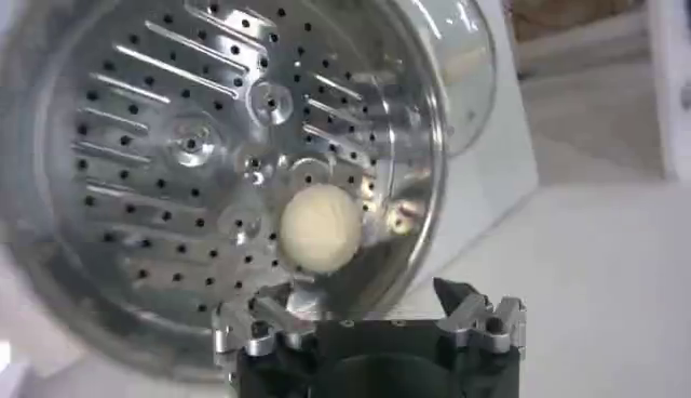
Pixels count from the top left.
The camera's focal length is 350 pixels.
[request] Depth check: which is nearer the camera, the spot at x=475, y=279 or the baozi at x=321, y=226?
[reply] The baozi at x=321, y=226.
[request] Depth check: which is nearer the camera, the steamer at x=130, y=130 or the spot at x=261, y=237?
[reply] The steamer at x=130, y=130.
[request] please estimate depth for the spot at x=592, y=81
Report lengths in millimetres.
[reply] 1143 mm.
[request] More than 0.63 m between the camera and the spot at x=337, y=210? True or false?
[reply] False.
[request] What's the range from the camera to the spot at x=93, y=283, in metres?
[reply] 0.245 m.
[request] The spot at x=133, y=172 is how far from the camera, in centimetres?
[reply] 25.5 cm.
